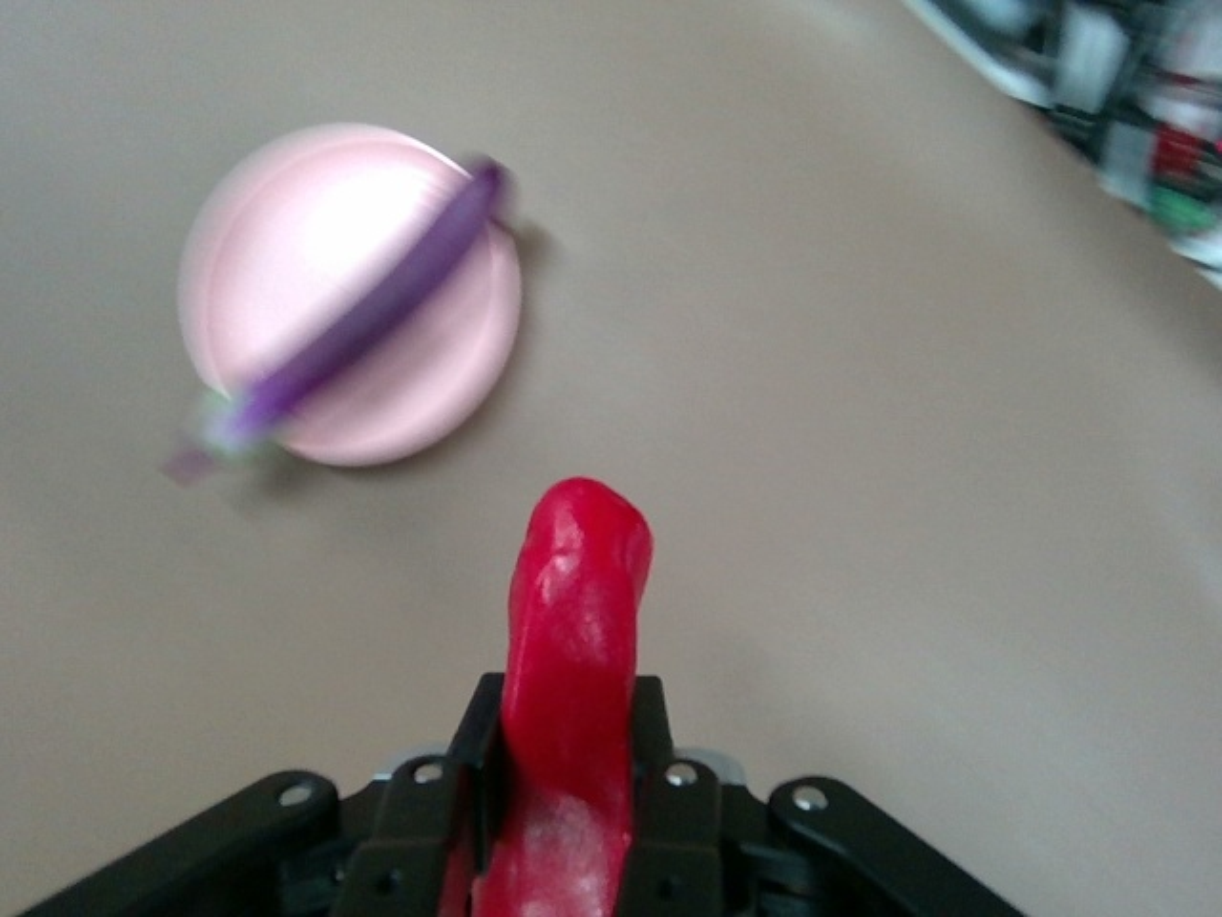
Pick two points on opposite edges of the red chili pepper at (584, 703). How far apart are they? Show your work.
Physical span ≈ 2.3 cm
Opposite edges: (504, 694), (629, 709)
Apparent span = √((629 − 504)² + (709 − 694)²) = 126 px
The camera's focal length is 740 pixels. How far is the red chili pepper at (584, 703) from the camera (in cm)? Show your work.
Depth = focal length × physical span ÷ apparent span = 740 × 2.3 ÷ 126 = 13.5 cm
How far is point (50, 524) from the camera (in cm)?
47.0
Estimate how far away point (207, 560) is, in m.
0.46
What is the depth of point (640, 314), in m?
0.44
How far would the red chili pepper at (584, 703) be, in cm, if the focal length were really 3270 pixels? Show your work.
Depth = focal length × physical span ÷ apparent span = 3270 × 2.3 ÷ 126 = 59.7 cm
